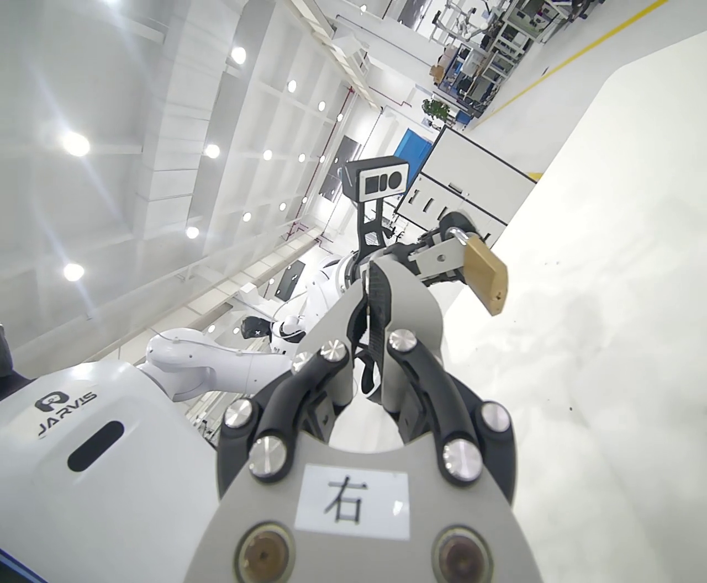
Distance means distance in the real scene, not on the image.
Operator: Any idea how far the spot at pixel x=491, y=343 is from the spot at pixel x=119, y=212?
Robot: ~4060 millimetres
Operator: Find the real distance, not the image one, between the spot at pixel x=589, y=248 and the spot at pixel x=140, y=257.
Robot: ~4563 millimetres
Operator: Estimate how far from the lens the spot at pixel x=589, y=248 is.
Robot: ~307 millimetres
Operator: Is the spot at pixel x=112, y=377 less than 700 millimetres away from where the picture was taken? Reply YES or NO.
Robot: YES
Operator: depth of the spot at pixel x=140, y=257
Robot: ~3500 millimetres
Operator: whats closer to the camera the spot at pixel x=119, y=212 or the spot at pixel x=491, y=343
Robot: The spot at pixel x=491, y=343
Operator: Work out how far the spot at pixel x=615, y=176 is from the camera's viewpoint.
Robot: ~318 millimetres
